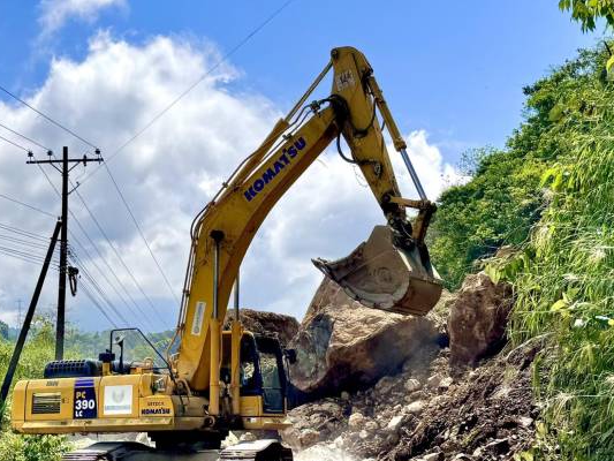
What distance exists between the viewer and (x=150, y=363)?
36.4 ft

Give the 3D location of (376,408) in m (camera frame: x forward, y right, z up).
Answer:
(18.03, 1.49, -3.83)

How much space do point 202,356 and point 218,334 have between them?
0.39m

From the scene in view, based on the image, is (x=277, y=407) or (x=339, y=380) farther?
(x=339, y=380)

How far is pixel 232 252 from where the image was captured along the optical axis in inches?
428

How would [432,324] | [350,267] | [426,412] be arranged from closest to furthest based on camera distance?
[350,267], [426,412], [432,324]

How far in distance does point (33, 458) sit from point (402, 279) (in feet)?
22.9

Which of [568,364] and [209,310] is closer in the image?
[568,364]

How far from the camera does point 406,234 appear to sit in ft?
32.3

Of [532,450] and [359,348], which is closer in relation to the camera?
[532,450]

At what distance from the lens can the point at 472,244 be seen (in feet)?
94.9

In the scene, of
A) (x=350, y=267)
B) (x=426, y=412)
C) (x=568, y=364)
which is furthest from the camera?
(x=426, y=412)

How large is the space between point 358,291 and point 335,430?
8822 millimetres

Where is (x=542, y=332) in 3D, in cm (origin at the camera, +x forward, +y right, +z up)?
(853, 240, -104)

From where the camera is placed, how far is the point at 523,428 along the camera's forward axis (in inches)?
414

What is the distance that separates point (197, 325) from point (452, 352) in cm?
719

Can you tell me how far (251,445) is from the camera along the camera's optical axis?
10.3m

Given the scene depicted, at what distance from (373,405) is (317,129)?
29.4 ft

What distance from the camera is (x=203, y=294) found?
10858 millimetres

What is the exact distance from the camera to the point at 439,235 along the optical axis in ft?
111

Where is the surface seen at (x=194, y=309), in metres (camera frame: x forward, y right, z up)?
(10.91, -1.47, -1.02)

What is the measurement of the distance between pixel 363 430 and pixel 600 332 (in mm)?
10750

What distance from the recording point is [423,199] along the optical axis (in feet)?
32.4
